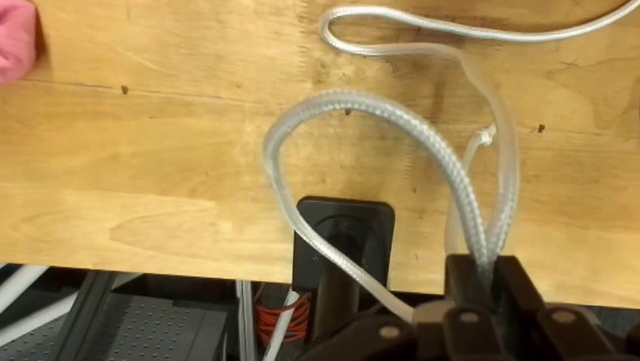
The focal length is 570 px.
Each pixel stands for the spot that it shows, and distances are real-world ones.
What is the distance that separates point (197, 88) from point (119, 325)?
1044 mm

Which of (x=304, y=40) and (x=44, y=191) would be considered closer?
(x=304, y=40)

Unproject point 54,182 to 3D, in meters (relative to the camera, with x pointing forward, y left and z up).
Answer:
(0.446, 0.195, -0.003)

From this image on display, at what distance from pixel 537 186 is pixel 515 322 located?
0.992ft

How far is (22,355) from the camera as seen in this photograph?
114.6cm

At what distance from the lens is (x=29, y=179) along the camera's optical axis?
0.446 m

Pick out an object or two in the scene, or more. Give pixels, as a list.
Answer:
- thin rope (541, 36)

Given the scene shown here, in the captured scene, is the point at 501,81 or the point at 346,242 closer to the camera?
the point at 501,81

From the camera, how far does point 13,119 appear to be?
1.402 feet

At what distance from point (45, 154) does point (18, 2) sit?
10.5 centimetres

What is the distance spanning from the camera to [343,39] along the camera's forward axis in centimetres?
38.6

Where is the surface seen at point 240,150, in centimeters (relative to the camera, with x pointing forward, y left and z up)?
(42.6, 5.7, 2.2)

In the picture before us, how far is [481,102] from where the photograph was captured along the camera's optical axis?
395mm

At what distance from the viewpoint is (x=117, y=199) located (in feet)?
1.473

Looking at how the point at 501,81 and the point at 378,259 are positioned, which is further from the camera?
the point at 378,259

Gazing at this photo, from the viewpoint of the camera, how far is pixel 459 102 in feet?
1.301

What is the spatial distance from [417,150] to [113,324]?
3.386 feet

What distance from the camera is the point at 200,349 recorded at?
1300 millimetres
